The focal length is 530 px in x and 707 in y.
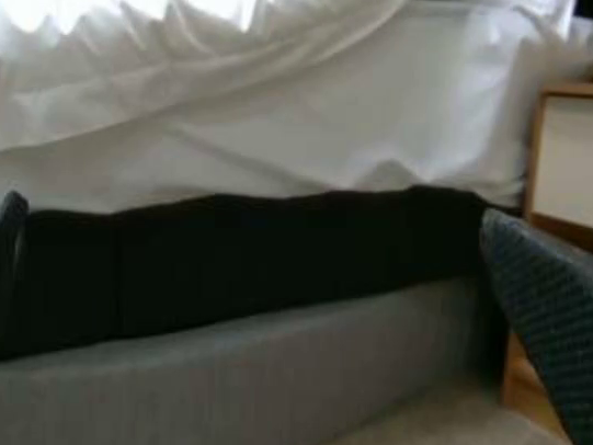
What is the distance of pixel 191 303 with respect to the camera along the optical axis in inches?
26.38

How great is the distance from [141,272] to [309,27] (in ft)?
0.97

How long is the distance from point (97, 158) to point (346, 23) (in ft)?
1.09

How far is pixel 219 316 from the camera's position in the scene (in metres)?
0.70

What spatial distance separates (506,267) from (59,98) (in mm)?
476

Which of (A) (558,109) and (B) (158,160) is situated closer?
(B) (158,160)

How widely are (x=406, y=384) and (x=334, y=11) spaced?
1.657 ft

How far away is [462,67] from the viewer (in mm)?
842

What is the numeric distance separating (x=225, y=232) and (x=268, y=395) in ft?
0.60

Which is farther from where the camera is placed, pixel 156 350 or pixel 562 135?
pixel 562 135

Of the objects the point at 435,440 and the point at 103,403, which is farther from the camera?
the point at 435,440

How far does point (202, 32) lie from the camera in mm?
567

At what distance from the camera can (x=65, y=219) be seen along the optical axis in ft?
1.85

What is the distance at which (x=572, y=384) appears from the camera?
10.4cm

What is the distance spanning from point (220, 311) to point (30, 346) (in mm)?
238

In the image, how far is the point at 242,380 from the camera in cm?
70.1

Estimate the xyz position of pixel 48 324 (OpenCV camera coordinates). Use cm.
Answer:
(-28.1, 8.7, 57.7)

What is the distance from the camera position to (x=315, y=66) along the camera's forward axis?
699 millimetres

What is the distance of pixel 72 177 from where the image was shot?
540mm

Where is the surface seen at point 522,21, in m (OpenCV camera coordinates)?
(0.340, -0.231, 0.886)

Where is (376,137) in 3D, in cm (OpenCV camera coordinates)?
(10.6, -8.8, 76.3)
